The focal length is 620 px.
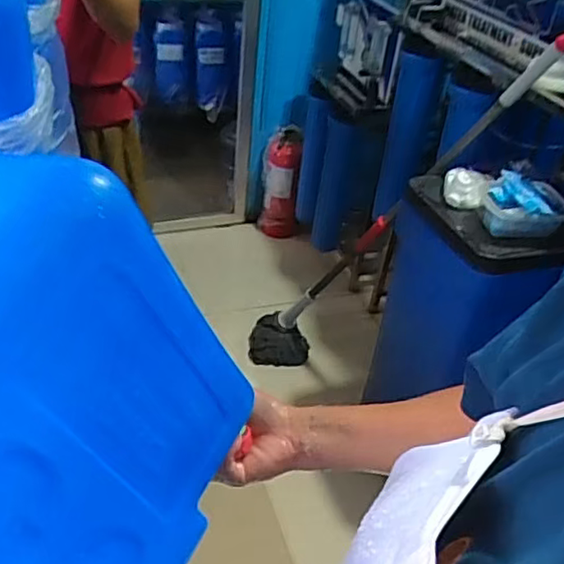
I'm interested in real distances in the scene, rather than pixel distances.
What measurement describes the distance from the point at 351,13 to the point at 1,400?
6.819 feet

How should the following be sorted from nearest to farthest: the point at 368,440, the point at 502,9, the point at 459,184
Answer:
the point at 368,440 → the point at 459,184 → the point at 502,9

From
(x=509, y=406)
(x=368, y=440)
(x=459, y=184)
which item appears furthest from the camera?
(x=459, y=184)

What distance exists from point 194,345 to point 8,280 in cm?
16.5

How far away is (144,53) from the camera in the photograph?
8.965 ft

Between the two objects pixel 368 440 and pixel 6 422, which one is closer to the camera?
pixel 6 422

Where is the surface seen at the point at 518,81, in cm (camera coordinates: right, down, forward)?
(46.3, -39.3, 120.8)

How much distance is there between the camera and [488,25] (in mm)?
1529

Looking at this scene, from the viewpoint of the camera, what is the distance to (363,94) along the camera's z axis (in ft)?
6.699

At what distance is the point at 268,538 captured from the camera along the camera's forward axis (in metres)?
1.426

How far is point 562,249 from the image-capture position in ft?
4.036

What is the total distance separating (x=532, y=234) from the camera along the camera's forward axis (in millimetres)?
1213

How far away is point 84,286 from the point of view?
15.18 inches

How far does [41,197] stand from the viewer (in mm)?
378

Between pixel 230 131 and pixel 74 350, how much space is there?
2.284 meters

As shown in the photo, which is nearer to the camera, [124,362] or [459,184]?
[124,362]

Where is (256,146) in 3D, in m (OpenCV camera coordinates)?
(-0.106, -0.566, 2.578)

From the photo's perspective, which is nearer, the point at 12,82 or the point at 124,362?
the point at 124,362

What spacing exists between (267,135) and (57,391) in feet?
7.604

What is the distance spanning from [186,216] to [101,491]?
222.2cm

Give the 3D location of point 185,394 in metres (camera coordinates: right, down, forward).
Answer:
(-0.073, 0.085, 0.471)

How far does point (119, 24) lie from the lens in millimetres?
1221

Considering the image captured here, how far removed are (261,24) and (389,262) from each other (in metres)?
0.999
